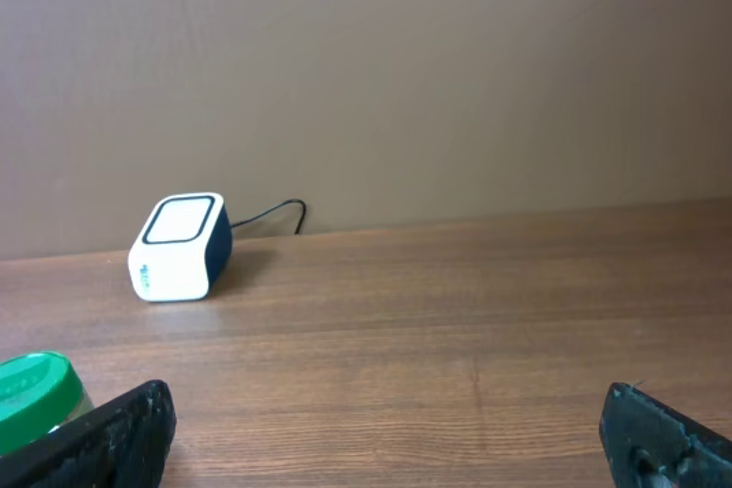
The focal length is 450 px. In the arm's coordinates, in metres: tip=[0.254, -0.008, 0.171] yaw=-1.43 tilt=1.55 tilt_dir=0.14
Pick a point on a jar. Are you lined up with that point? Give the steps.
Jar: at (25, 396)
Going straight down, the gripper lands: below the picture
Error right in the picture ≈ -0.220 m
Error up in the picture ≈ 0.118 m
Picture right, in the arm's axes = (cos(yaw), sin(yaw)) = (cos(-1.43), sin(-1.43)) = (0.140, -0.990)
Picture up, in the arm's axes = (-sin(yaw), cos(yaw)) = (0.990, 0.140)
Move = error right × picture right + error up × picture up = -0.220 × (0.140, -0.990) + 0.118 × (0.990, 0.140) = (0.086, 0.234) m
New position = tip + move = (0.254, -0.008) + (0.086, 0.234) = (0.340, 0.226) m
Length of the move = √(0.086² + 0.234²) = 0.249 m
Lined up (within 0.02 m)? 0.249 ≥ 0.02, so no
